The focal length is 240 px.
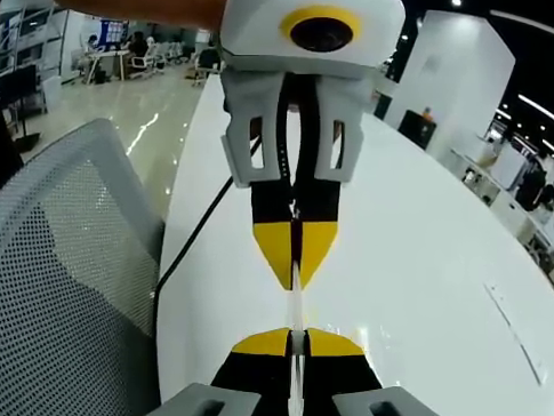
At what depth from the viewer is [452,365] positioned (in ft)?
0.679

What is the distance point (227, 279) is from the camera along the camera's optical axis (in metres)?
0.264

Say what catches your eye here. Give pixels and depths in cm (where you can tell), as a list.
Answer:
- table (433, 262): 37.9 cm
- mesh chair (39, 296)
- black cable (195, 233)

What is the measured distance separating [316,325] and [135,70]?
5.695m

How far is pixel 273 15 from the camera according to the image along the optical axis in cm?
7.0

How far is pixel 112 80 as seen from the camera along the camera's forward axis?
374.9 cm

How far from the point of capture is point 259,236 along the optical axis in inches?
5.46

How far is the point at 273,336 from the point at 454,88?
3.000 m

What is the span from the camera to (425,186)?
693 mm

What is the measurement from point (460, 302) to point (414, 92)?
2877 millimetres

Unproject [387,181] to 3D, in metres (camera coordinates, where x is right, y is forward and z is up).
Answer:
(0.310, 0.621, 0.077)

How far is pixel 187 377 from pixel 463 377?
0.343m

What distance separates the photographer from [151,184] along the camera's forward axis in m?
1.728

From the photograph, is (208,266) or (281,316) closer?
(281,316)

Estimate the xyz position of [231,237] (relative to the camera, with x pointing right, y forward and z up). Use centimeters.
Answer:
(-6.2, 31.8, -3.9)

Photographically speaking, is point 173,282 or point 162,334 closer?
point 162,334

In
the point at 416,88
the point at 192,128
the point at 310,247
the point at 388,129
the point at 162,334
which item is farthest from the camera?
the point at 416,88

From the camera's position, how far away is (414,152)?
104.2 centimetres
